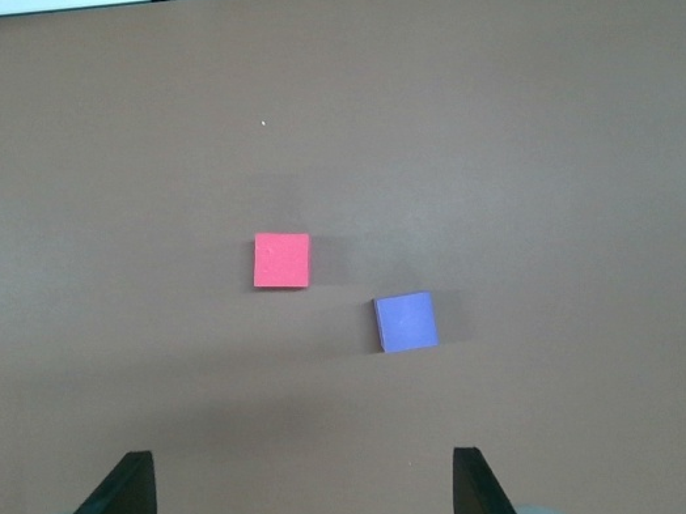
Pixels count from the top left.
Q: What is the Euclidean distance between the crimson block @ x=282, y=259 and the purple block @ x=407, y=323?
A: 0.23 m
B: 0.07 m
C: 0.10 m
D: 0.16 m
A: D
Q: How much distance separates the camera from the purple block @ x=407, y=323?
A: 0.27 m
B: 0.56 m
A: B
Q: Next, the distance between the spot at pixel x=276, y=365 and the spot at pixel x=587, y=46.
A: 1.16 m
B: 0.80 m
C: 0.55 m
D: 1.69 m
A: C
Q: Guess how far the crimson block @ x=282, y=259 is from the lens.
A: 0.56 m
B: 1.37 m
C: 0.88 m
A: A
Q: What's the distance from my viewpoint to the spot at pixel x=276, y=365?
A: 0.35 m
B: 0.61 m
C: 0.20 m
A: B
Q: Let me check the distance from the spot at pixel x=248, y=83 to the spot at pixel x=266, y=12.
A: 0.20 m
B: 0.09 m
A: B
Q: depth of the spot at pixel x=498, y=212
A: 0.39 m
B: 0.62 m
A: B
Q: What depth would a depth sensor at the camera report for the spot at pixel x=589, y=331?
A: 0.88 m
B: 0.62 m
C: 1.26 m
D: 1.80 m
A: B
